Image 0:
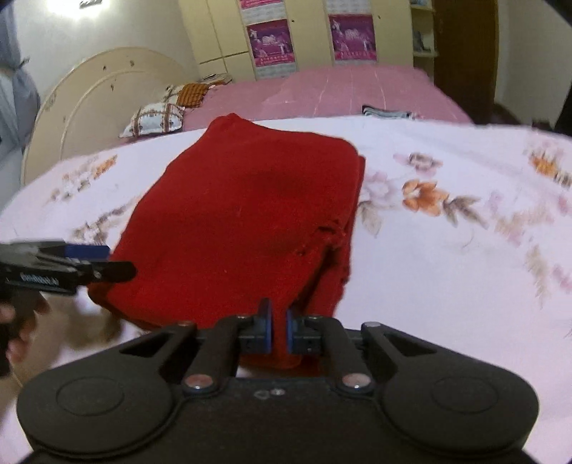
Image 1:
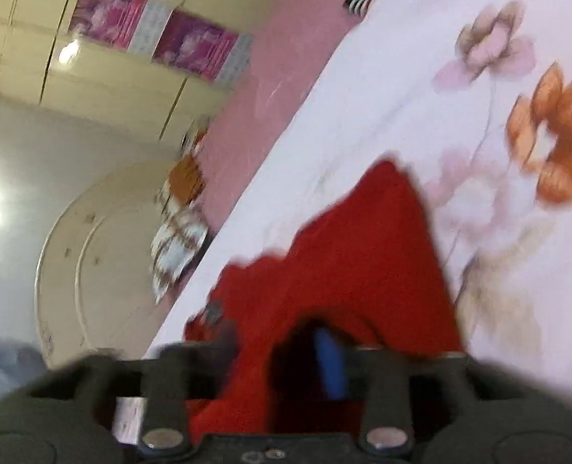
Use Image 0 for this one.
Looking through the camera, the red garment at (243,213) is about 18.9 cm away.
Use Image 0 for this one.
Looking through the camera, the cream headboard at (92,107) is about 116.1 cm away.
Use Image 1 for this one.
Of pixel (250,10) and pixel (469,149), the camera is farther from pixel (250,10).
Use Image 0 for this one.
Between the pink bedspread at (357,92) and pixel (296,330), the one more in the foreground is pixel (296,330).
